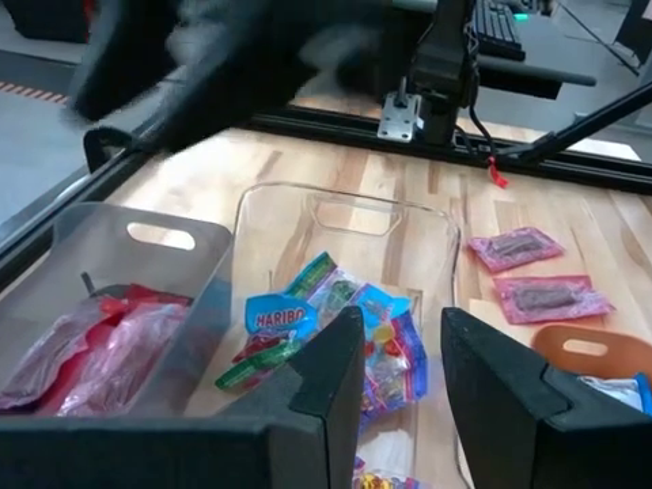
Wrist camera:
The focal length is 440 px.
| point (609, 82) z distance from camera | 340.9 centimeters. |
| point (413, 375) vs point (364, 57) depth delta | 13.1 centimeters. |
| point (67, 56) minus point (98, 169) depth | 285.2 centimeters. |
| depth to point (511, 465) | 6.5 centimeters. |
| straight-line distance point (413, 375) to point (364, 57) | 21.9 centimeters. |
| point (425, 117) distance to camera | 61.8 centimeters. |
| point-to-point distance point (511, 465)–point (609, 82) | 428.0 centimeters. |
